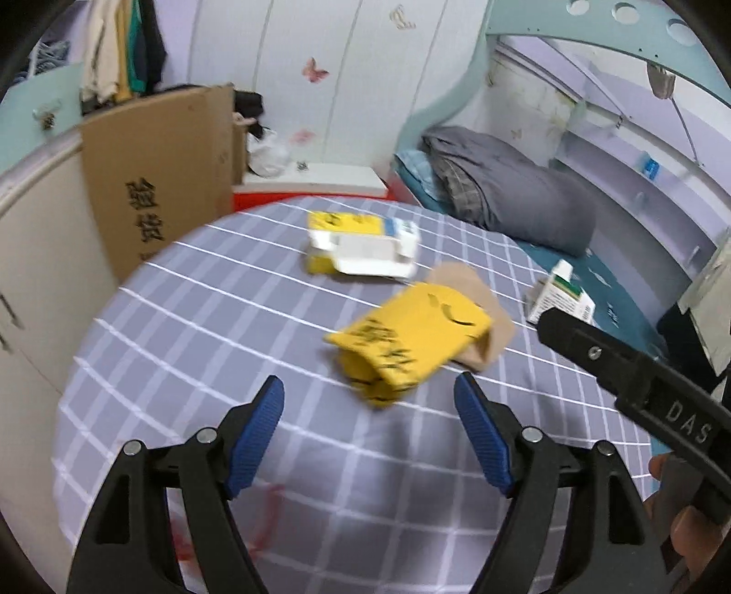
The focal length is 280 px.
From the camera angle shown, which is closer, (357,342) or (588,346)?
(588,346)

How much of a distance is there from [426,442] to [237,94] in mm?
1303

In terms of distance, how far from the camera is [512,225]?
96.1cm

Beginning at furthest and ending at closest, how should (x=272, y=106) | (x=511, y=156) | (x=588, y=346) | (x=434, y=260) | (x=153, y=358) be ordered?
(x=511, y=156)
(x=272, y=106)
(x=434, y=260)
(x=153, y=358)
(x=588, y=346)

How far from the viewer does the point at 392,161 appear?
4.509 ft

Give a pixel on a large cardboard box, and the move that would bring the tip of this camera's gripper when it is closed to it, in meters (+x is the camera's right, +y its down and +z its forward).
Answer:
(160, 182), offset (-0.567, -0.369, 0.430)

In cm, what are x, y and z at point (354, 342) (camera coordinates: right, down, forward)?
(-0.7, 2.0, 14.9)

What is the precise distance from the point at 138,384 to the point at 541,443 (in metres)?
0.210

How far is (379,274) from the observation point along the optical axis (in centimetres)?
23.3

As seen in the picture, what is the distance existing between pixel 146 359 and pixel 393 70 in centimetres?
146.4

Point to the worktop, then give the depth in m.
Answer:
(192,347), 0.161 m

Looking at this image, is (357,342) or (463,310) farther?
(463,310)

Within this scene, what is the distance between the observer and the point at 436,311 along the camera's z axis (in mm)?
167

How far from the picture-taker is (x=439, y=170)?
43.14 inches

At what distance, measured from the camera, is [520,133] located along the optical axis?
1312 mm

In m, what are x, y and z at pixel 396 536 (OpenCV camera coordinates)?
(0.015, 0.120, 0.109)

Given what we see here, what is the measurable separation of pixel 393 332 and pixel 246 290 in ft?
0.410

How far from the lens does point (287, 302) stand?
0.206 metres

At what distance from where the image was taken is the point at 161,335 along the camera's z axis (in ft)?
0.523
